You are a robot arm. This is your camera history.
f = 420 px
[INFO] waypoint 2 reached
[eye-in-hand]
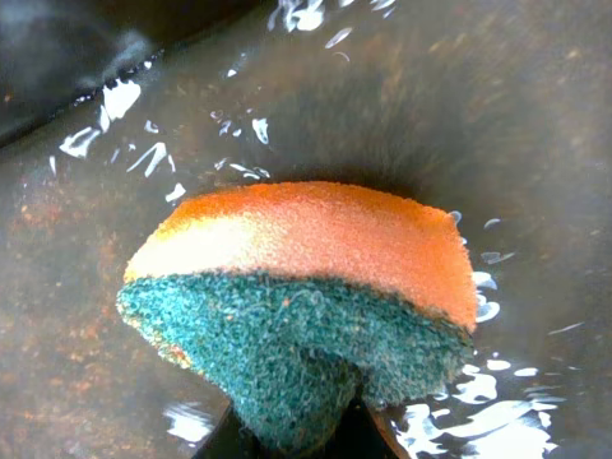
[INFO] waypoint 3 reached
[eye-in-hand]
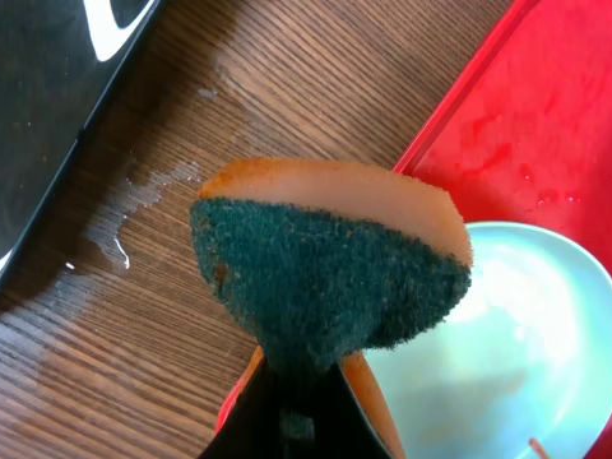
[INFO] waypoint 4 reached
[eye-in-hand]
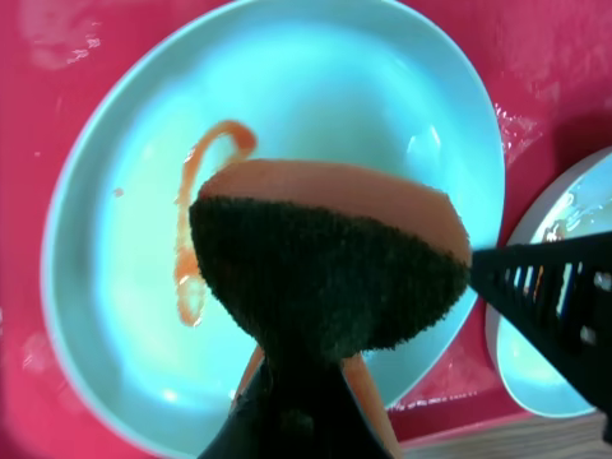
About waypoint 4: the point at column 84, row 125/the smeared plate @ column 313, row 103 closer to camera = The point at column 84, row 125.
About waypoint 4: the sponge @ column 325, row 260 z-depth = 6.9 centimetres.
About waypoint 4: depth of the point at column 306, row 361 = 7.4 centimetres.
